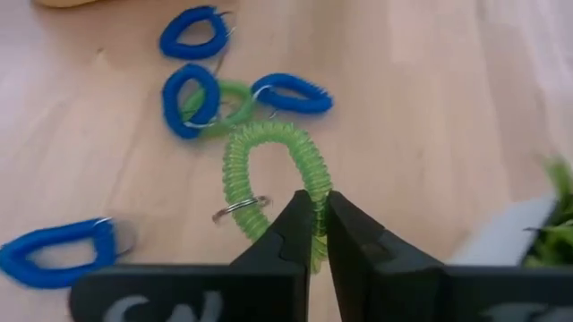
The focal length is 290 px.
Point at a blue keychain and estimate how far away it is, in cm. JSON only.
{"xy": [175, 49], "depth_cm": 21.9}
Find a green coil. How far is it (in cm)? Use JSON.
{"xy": [260, 132], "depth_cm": 11.6}
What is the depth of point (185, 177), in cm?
19.0
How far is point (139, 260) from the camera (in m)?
0.17
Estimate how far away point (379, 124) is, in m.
0.23
